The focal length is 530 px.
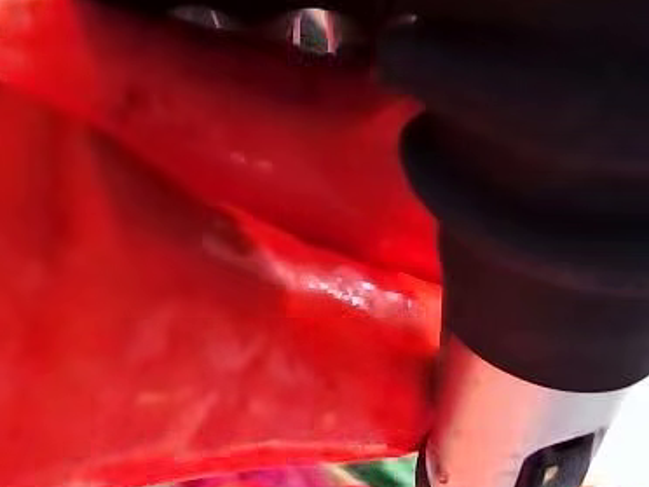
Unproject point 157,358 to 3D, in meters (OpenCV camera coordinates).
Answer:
(-0.028, 0.019, 0.087)

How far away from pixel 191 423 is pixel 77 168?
0.158 feet

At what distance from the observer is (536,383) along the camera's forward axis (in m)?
0.096

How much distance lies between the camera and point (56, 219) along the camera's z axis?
7.5 centimetres

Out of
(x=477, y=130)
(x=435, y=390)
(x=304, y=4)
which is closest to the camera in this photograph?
(x=477, y=130)

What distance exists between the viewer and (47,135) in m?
0.075

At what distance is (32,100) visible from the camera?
73 millimetres

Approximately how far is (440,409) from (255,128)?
2.78 inches

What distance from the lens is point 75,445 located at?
0.265ft

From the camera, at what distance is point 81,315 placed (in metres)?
0.078

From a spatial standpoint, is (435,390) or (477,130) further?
(435,390)

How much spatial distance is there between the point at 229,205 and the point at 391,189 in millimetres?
32

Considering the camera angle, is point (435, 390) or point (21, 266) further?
point (435, 390)

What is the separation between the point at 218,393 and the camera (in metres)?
0.096

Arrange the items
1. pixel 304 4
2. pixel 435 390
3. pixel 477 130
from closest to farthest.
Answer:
pixel 477 130 → pixel 304 4 → pixel 435 390

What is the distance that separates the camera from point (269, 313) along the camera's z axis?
96mm

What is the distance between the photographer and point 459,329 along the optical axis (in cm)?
9.9

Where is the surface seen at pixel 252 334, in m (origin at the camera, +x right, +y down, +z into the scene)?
(-0.013, 0.017, 0.095)

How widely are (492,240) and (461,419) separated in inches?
2.03

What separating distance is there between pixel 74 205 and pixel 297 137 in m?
0.041

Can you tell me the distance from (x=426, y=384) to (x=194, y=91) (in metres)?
0.076

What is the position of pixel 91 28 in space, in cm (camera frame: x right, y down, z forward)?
(-3.5, -3.1, 8.3)

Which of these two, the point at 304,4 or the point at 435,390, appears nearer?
the point at 304,4
